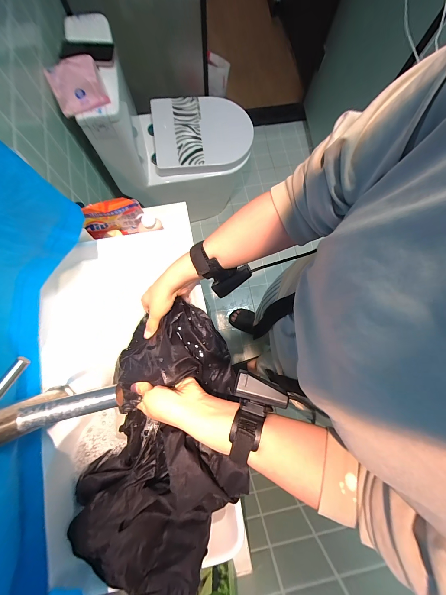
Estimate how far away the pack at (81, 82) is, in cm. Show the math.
Endpoints: (66, 58), (87, 112)
Real span ≈ 16.1 cm
Span in the image = √((87 - 66)² + (112 - 58)²) = 58 px
Focal length ≈ 250 px
Depth = focal length · real span / span in the image = 250 · 16.1 / 58 = 69.4 cm
